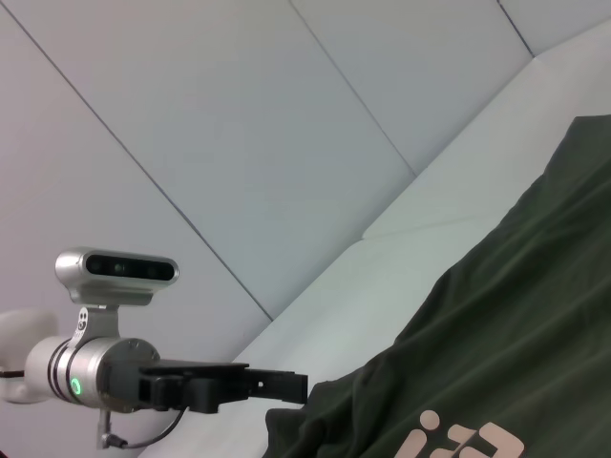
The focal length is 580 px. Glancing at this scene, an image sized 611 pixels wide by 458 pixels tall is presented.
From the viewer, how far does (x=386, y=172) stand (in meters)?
1.089

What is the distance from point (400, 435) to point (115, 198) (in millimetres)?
655

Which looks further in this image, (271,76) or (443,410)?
(271,76)

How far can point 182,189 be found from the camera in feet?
3.128

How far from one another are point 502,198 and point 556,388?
376 millimetres

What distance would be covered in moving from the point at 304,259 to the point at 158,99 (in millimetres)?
360

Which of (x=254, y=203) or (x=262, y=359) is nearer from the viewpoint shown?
(x=262, y=359)

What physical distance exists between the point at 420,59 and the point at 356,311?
615 mm

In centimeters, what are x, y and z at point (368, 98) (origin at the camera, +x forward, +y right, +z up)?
(108.6, 10.7, 25.1)

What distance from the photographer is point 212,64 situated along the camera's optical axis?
0.989 meters

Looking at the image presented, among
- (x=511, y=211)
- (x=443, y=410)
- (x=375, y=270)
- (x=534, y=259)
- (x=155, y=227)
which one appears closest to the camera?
(x=443, y=410)

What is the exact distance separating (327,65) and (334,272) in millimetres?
393

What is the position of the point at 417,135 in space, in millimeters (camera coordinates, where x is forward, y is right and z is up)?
(1118, 206, 187)

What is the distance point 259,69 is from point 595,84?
21.00 inches

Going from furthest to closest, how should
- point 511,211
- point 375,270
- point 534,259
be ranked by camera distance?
point 375,270 > point 511,211 > point 534,259

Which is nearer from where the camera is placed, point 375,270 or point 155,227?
point 375,270

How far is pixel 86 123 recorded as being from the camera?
91.2cm

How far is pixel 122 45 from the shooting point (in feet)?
3.083

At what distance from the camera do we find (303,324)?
825 millimetres

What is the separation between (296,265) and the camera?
1.007 m

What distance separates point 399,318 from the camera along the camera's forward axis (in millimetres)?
625

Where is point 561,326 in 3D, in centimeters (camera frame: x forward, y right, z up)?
(40.7, 17.5, -6.6)

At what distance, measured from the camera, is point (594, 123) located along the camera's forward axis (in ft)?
2.232
